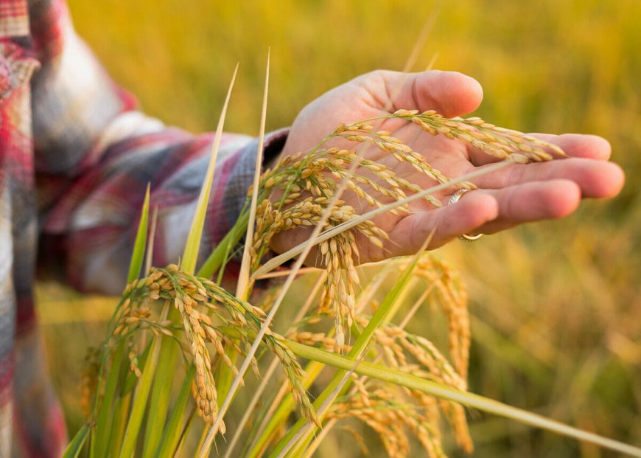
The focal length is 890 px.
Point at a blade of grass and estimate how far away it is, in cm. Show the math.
Location: (118, 352)
Endpoints: (96, 454), (149, 186)
Size in pixels = √((149 − 96)² + (454 − 186)²) = 273 px
True size ≈ 12.7 cm
Distance from the camera = focal length × true size / size in pixels = 890 × 12.7 / 273 = 41.4 cm
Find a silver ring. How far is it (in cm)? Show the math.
Location: (456, 200)
Endpoints: (457, 190), (471, 241)
Size in pixels = √((471 − 457)² + (241 − 190)²) = 53 px
True size ≈ 2.5 cm
Distance from the camera = focal length × true size / size in pixels = 890 × 2.5 / 53 = 42.0 cm
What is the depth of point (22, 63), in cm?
52.5
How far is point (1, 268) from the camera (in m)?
0.519
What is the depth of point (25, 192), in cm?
56.3
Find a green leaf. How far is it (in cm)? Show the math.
Location: (204, 194)
Endpoints: (186, 271), (236, 64)
Size in pixels = √((236 − 186)² + (271 − 64)²) = 213 px
True size ≈ 10.3 cm
Distance from the camera = focal length × true size / size in pixels = 890 × 10.3 / 213 = 43.0 cm
